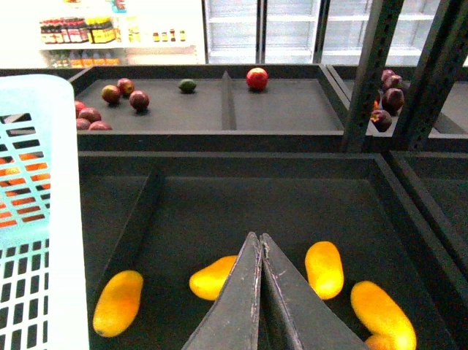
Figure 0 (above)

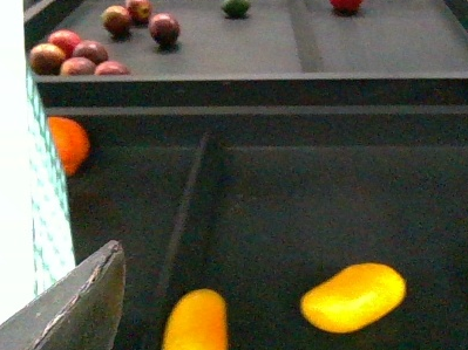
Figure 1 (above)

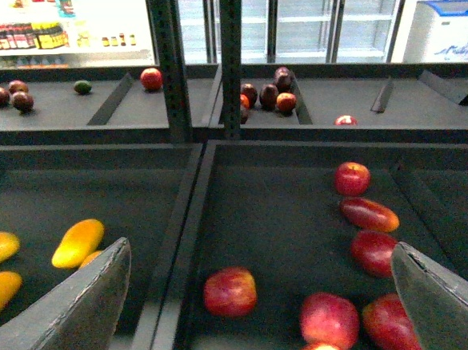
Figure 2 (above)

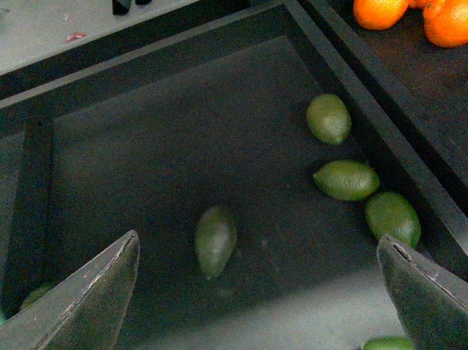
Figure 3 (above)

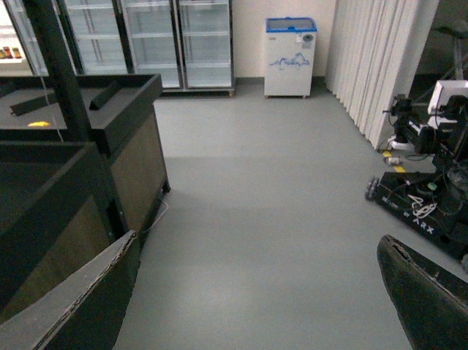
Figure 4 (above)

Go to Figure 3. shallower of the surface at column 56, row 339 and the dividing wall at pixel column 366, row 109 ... the surface at column 56, row 339
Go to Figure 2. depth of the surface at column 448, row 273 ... 8 centimeters
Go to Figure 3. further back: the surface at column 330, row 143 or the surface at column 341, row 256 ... the surface at column 330, row 143
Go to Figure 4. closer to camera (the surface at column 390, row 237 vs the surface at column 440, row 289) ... the surface at column 440, row 289
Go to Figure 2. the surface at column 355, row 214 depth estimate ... 67 centimeters
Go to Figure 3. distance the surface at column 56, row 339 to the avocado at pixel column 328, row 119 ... 43 centimeters
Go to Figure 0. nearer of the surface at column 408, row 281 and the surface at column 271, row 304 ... the surface at column 271, row 304
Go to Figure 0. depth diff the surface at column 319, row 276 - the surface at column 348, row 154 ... -29 centimeters
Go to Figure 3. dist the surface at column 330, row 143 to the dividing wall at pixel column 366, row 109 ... 7 centimeters
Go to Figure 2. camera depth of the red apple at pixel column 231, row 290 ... 49 centimeters
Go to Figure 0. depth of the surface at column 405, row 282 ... 54 centimeters
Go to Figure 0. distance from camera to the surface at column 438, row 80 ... 68 centimeters
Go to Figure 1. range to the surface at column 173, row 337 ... 48 centimeters
